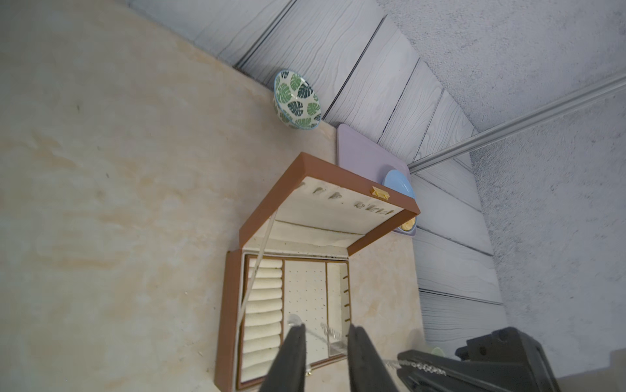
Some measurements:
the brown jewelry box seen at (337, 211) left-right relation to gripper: right
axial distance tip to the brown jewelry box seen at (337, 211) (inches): 8.5
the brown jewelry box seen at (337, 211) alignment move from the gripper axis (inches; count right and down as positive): (1.0, 2.4)
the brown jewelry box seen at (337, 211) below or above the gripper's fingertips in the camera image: above
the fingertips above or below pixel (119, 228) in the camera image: below
